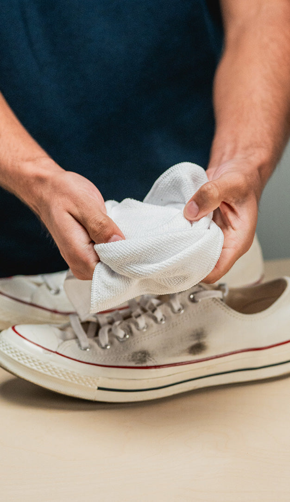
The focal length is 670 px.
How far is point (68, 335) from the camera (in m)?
0.664
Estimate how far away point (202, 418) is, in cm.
61.4
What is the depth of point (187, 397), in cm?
65.8
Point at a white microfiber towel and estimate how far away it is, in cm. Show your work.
Pixel: (154, 243)
Endpoints: (84, 314), (206, 175)
Span in pixels = sqrt((206 - 84)^2 + (314 - 175)^2) = 185 px
Physical span ≈ 15.5 cm
Distance = focal length * physical span / span in pixels = 670 * 15.5 / 185 = 56.1 cm
